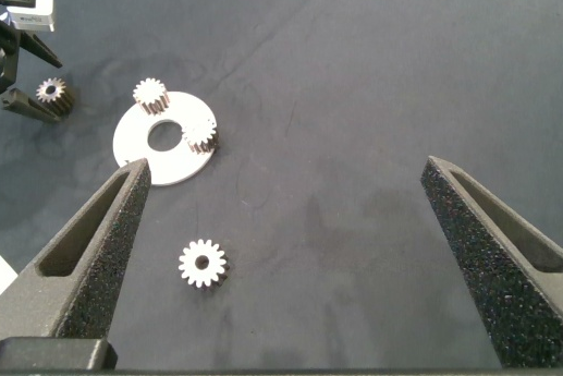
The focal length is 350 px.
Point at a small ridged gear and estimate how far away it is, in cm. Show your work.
Position in the image: (151, 97)
Edge pixels: (140, 82), (164, 109)
Size in pixels = √((164 − 140)² + (109 − 82)²) = 36 px
True size ≈ 4.6 cm
Depth = focal length × true size / size in pixels = 350 × 4.6 / 36 = 44.7 cm
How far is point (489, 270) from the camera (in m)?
0.087
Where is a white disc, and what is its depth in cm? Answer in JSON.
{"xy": [178, 162], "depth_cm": 44.9}
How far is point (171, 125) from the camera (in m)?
0.477
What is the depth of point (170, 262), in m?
0.409
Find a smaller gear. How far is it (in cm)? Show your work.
Position in the image: (54, 95)
Edge pixels: (47, 106), (67, 86)
Size in pixels = √((67 − 47)² + (106 − 86)²) = 28 px
True size ≈ 3.8 cm
Depth = focal length × true size / size in pixels = 350 × 3.8 / 28 = 47.5 cm
